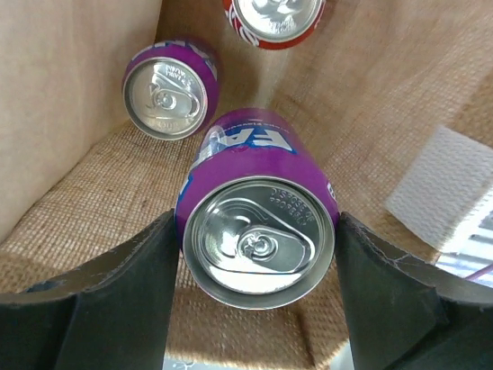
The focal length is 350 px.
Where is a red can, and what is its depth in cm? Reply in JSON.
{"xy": [273, 5], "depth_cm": 20.6}
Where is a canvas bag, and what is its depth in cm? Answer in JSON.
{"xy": [416, 50], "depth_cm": 17.5}
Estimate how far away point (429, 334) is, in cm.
6.6
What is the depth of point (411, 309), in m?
0.07
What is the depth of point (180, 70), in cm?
21.6
